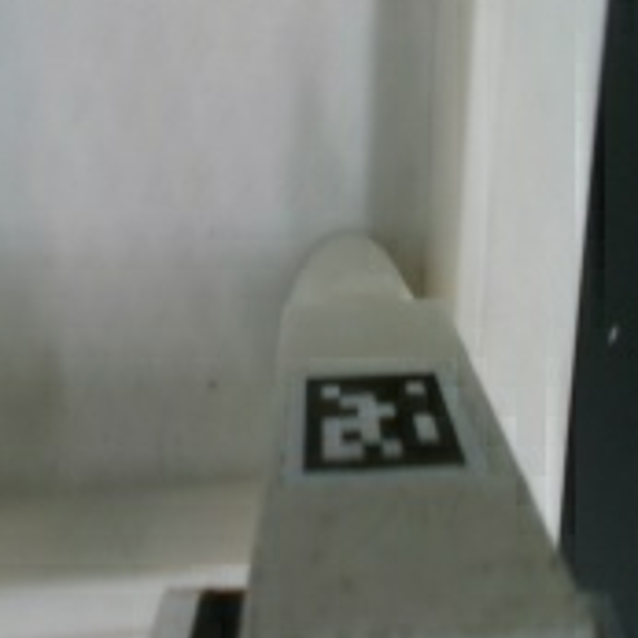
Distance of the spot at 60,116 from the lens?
13.0 centimeters

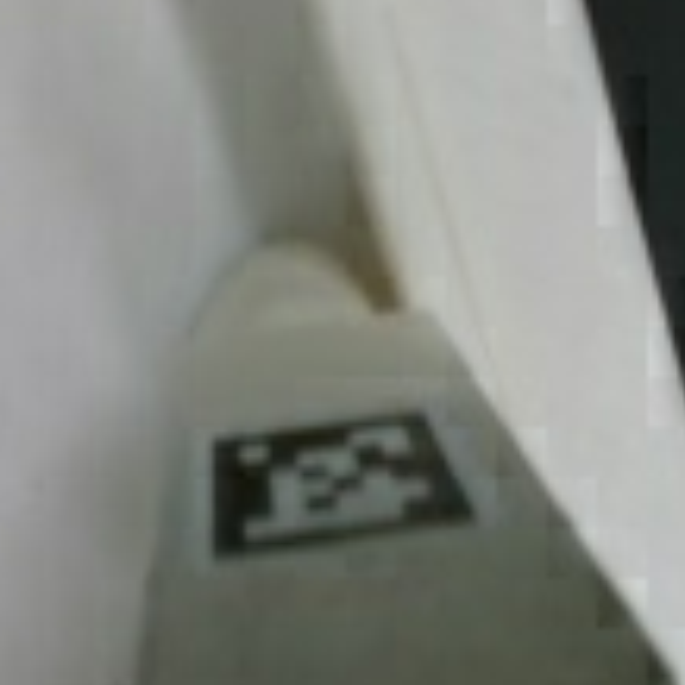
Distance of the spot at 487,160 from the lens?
11.8 centimeters

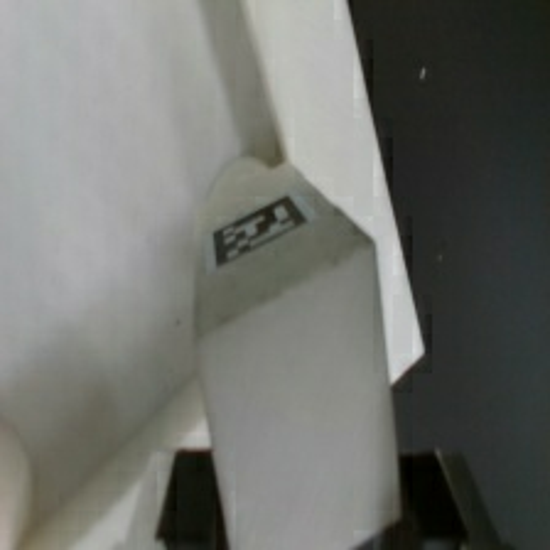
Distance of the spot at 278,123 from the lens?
12.0 centimeters

